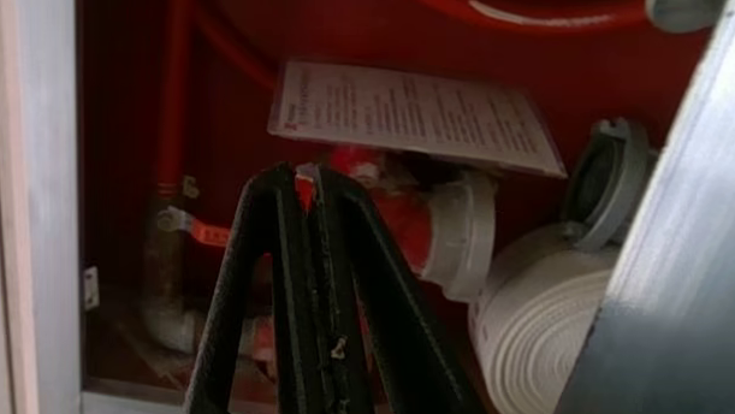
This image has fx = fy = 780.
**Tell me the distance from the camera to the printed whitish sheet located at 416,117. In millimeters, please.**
Around 547mm.

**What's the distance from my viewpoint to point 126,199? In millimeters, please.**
626mm from the camera.

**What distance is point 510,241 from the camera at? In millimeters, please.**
The camera is 689mm from point 510,241.

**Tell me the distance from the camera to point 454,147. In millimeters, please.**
The depth is 514mm.

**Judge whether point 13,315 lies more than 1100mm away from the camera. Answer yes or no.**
no

